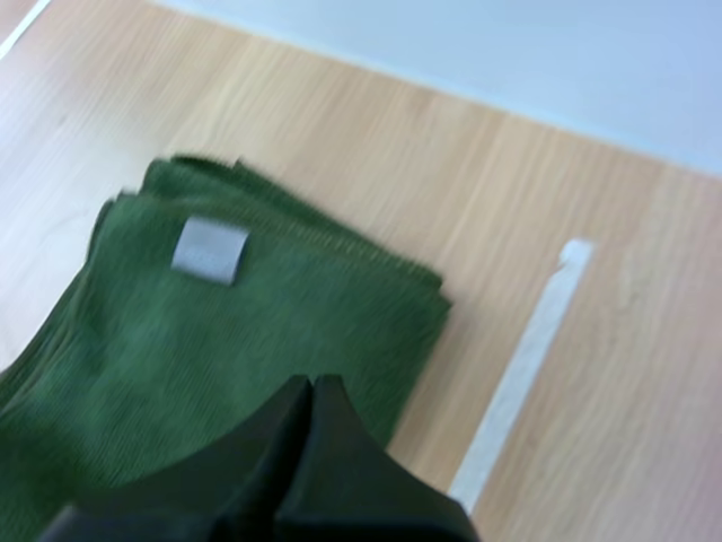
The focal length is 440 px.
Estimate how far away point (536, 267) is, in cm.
20.9
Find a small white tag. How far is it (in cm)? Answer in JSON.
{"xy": [209, 247], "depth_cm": 20.5}
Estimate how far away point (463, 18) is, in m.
0.258
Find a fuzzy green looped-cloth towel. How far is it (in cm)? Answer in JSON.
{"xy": [151, 358], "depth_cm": 20.2}
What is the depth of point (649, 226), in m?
0.204
